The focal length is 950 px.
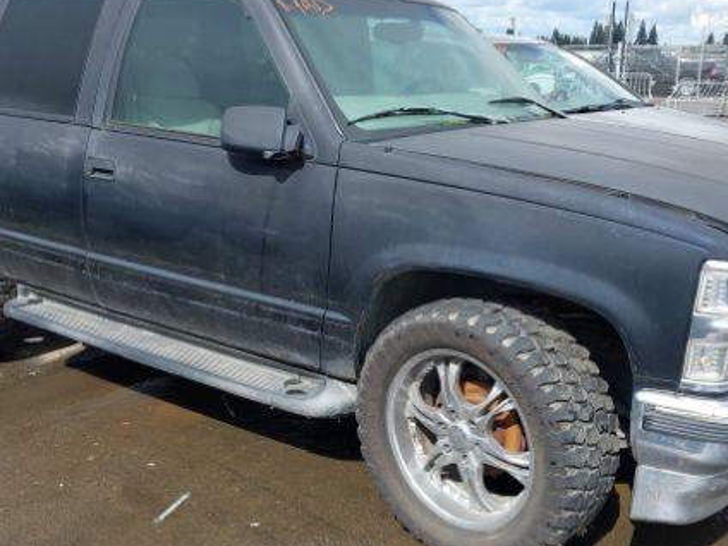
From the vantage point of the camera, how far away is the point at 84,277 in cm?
438

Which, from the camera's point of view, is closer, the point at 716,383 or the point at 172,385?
the point at 716,383

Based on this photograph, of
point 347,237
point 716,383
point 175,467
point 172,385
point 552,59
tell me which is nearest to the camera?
point 716,383

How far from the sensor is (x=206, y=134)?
12.6 feet

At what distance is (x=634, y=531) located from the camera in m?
3.60

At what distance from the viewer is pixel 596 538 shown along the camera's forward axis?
11.6 ft

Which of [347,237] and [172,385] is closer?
[347,237]

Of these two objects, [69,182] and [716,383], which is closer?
[716,383]

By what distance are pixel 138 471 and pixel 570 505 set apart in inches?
73.8

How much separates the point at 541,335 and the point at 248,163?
1.32 meters

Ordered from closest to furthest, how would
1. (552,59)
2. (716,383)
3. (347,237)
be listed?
(716,383) < (347,237) < (552,59)

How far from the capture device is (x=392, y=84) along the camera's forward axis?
393cm

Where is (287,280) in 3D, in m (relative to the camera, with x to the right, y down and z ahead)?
(-0.29, 0.03, 3.61)

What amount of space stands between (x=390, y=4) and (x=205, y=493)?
238cm

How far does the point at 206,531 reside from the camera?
138 inches

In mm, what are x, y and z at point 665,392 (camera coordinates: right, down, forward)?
(903, 358, 2880)

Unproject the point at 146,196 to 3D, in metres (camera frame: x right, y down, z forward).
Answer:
(-0.91, -0.32, 3.95)

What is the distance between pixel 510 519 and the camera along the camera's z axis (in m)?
3.21

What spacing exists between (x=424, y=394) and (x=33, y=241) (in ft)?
7.22

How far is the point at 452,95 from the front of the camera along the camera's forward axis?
13.6 ft

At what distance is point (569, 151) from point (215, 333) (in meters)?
1.62

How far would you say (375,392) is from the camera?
341 centimetres

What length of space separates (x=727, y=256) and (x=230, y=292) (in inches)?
74.7
